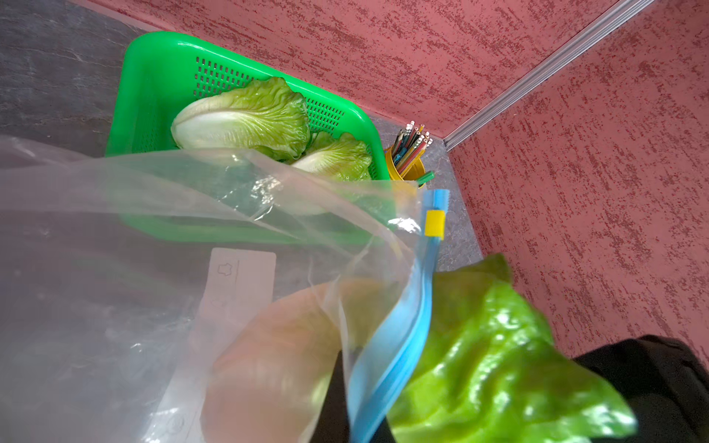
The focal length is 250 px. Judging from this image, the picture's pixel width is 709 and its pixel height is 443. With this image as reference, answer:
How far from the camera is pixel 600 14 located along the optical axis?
57.8cm

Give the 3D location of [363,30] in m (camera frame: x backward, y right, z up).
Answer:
(-0.501, 0.023, 0.357)

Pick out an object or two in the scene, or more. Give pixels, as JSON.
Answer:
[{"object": "yellow slider", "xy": [436, 224]}, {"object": "clear zipper bag", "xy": [114, 268]}]

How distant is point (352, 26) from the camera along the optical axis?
1.606ft

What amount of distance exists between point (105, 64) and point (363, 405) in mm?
520

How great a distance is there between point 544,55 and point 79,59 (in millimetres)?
955

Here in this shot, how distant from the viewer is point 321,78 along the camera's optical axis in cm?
58.7

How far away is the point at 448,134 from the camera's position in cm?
89.2

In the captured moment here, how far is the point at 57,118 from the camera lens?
0.300 m

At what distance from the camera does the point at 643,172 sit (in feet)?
1.782

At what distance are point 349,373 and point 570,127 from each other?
84.9cm

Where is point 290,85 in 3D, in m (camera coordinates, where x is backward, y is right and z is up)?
(-0.408, -0.100, 0.206)

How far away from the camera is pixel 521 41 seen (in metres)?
0.601

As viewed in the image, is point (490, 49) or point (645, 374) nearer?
point (645, 374)

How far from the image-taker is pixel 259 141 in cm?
35.1

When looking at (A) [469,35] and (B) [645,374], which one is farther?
(A) [469,35]

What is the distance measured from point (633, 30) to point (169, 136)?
0.965 metres

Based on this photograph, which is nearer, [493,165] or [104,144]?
[104,144]
